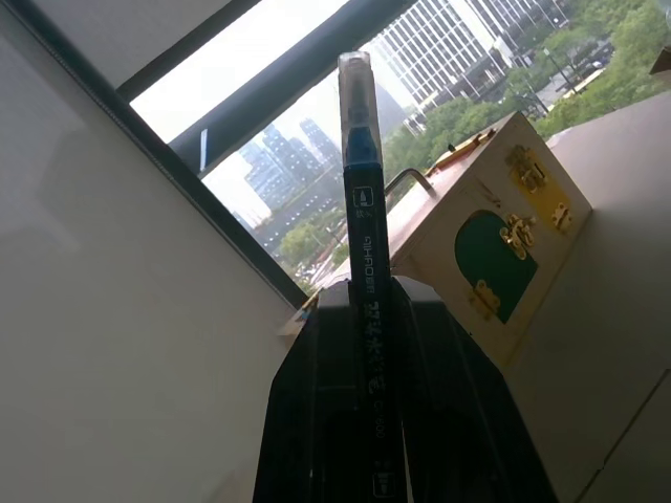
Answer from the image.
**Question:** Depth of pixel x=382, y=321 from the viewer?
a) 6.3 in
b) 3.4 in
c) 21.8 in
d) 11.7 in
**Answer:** b

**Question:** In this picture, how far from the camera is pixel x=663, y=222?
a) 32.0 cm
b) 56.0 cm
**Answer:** a

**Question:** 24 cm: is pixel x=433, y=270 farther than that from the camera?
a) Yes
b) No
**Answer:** a

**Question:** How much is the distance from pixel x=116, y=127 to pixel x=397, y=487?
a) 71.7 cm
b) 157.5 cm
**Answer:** a

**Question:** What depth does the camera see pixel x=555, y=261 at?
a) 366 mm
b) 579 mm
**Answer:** a

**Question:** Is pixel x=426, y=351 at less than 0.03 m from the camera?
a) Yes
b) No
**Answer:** b

